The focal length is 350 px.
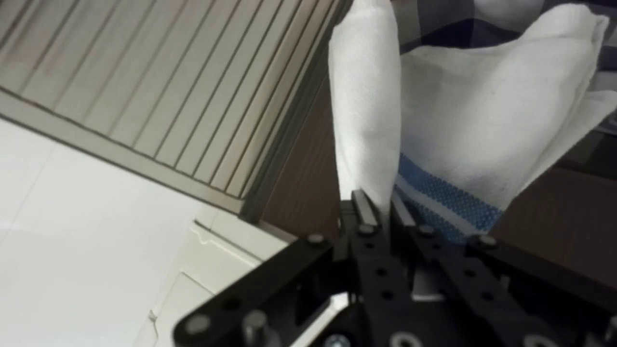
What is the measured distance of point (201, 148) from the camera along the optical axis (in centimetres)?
19.6

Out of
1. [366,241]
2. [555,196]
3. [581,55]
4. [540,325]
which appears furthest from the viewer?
[555,196]

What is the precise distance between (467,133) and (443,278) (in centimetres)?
9.2

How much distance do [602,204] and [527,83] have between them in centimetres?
33.7

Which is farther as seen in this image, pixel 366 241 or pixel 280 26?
pixel 280 26

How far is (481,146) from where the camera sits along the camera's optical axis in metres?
0.165

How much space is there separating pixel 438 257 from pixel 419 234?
19 mm

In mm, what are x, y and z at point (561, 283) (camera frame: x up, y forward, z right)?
(-31, 103, 73)

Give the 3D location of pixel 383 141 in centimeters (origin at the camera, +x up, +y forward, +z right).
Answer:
(1.5, 15.9, 3.3)

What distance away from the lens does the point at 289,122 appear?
22.9 cm

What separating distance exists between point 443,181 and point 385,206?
36 millimetres

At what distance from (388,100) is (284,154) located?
0.300ft

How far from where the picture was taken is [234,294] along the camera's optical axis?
0.303 ft

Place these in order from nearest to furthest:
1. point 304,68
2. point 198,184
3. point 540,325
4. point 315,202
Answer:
point 540,325 → point 198,184 → point 304,68 → point 315,202

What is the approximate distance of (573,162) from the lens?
0.404 m

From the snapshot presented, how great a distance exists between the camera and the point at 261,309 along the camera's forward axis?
0.290ft

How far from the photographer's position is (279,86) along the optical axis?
0.219m

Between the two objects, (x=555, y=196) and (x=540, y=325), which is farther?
(x=555, y=196)

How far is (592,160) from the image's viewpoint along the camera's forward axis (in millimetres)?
388

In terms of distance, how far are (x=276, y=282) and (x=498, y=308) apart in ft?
0.184

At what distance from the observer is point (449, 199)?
0.170 m

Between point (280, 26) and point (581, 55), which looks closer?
point (581, 55)

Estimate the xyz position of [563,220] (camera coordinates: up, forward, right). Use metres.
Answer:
(-0.053, 0.409, 0.293)
